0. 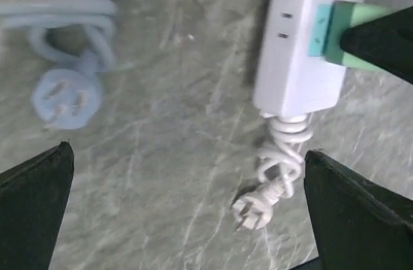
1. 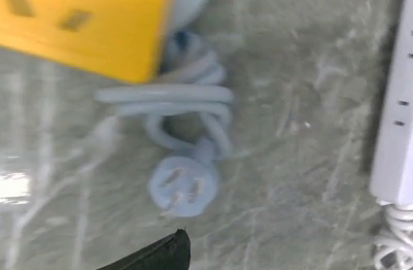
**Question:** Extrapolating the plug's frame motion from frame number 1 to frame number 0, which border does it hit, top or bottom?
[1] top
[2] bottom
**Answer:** [1] top

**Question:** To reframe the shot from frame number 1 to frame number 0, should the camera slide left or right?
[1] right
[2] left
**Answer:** [1] right

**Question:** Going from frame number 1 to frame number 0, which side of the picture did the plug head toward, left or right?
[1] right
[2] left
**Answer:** [2] left

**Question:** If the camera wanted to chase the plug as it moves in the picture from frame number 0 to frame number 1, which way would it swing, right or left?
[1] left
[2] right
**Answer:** [2] right

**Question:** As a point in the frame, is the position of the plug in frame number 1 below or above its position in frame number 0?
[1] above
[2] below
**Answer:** [2] below

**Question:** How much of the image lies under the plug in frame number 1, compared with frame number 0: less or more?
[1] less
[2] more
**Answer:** [1] less

